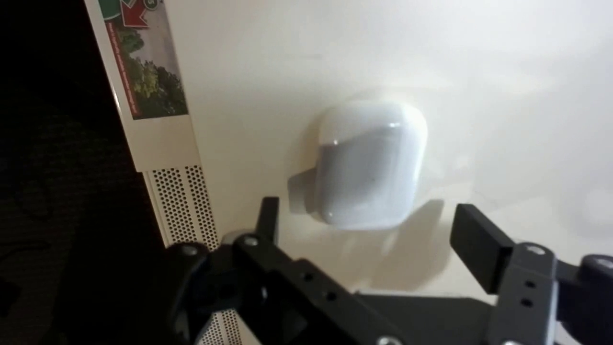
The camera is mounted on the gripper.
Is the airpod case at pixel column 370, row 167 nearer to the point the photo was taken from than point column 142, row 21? Yes
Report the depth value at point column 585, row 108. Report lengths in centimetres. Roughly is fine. 15 centimetres
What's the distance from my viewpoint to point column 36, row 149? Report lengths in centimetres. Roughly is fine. 90 centimetres
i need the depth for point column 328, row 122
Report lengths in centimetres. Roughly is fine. 15 centimetres
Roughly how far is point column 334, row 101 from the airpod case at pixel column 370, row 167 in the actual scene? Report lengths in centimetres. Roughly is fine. 3 centimetres
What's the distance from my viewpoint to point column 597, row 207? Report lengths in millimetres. 174 millimetres
